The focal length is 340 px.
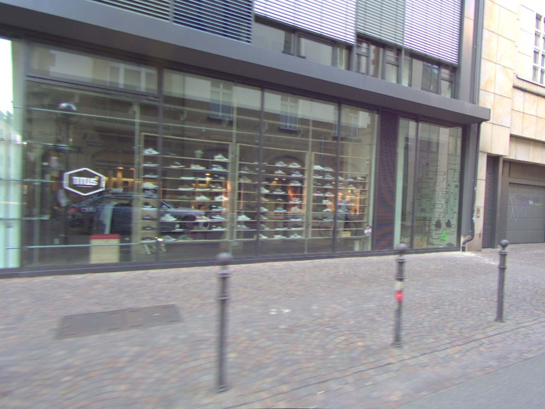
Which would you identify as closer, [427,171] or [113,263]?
[113,263]

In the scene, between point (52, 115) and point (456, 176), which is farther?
point (456, 176)

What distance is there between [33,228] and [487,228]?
1308cm

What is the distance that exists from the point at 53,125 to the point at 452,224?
12.3 metres

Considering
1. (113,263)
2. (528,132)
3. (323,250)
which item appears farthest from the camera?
(528,132)

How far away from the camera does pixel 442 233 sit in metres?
10.6

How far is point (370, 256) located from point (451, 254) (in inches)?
95.4

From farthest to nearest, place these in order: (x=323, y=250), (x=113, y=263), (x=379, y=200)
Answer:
1. (x=379, y=200)
2. (x=323, y=250)
3. (x=113, y=263)

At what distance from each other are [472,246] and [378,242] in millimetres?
4049

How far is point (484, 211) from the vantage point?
11288 millimetres

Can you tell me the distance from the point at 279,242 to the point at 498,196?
8.66m

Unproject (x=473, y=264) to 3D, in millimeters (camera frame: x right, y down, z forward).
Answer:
(4793, 1375, 7714)

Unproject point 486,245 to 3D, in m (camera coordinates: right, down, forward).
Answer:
(7.27, 1.35, 10.96)

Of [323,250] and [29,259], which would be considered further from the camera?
[323,250]

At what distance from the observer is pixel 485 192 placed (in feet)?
37.2

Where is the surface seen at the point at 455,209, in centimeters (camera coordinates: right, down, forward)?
(582, 14, 1034)

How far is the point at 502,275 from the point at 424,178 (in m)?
5.26

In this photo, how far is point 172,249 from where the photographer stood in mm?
6625

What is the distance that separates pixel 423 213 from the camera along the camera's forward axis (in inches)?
450

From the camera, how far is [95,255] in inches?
246

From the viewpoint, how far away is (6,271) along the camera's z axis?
18.2 ft

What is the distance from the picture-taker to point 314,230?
10.1m

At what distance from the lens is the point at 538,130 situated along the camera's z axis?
1209 cm
